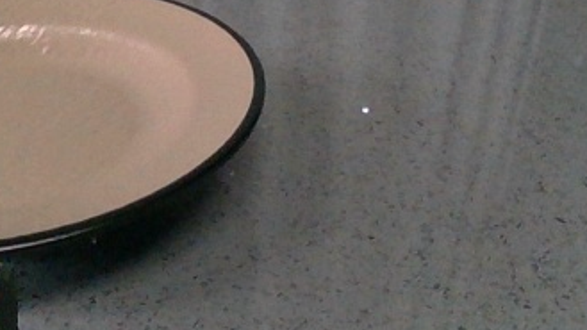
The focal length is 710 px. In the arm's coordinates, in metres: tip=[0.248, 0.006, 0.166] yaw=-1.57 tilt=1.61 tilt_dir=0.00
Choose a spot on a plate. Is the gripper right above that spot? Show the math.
Plate: at (0, 118)
Going straight down, the gripper lands: below the picture
Gap right in the picture ~ -0.116 m
Gap up in the picture ~ 0.211 m
Picture right, in the arm's axes = (cos(yaw), sin(yaw)) = (cos(-1.57), sin(-1.57)) = (0.001, -1.000)
Picture up, in the arm's axes = (-sin(yaw), cos(yaw)) = (1.000, 0.001)
Move = gap right * picture right + gap up * picture up = -0.116 * (0.001, -1.000) + 0.211 * (1.000, 0.001) = (0.211, 0.116) m
Goal = tip + move = (0.248, 0.006) + (0.211, 0.116) = (0.459, 0.122) m
Length of the move = sqrt(0.211**2 + 0.116**2) = 0.241 m
Lined up (within 0.02 m)? 0.241 >= 0.02, so no
